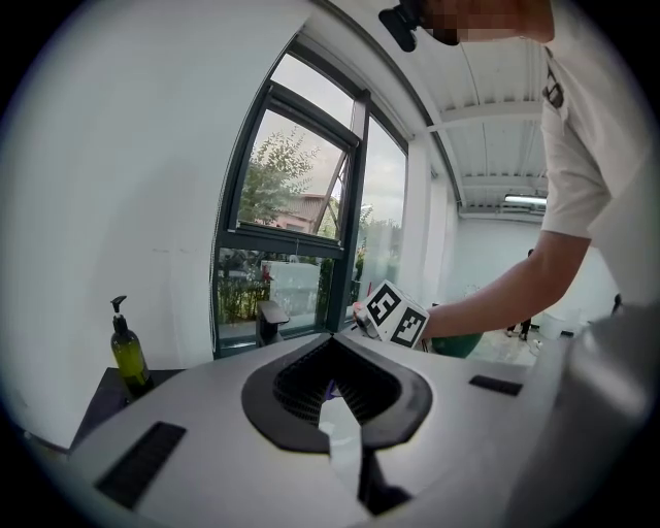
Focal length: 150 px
Q: Tell me how much more distant pixel (419,172) is than the faucet at (271,318). Use feet.
A: 3.9
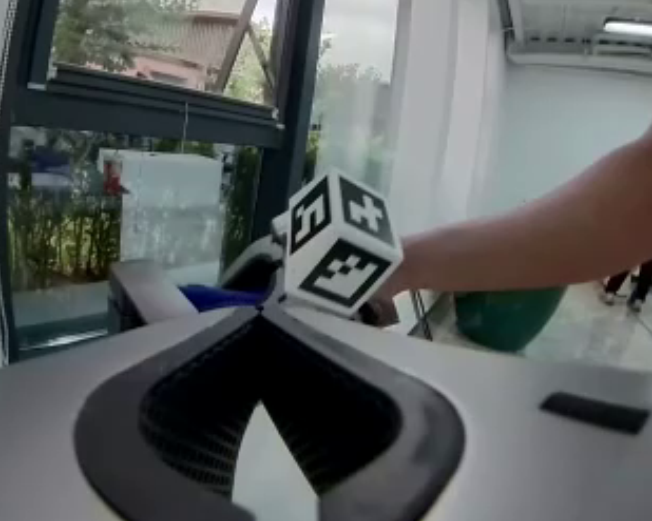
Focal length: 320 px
Q: Tell me how much more distant pixel (378,123) is than pixel (218,89). Use feet.
A: 3.3
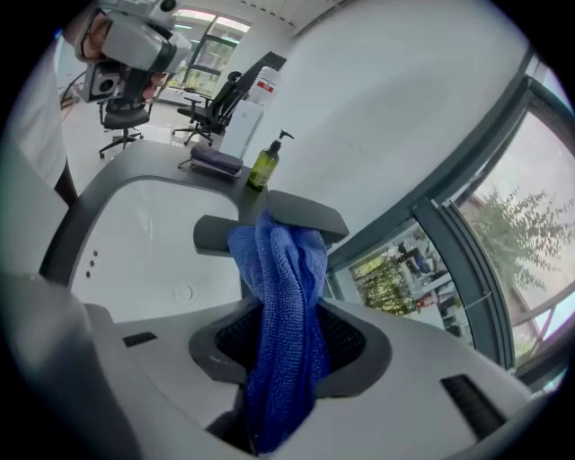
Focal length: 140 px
Q: Tell me how much more distant pixel (235,149) is than pixel (214,300). Use feet.
A: 4.3
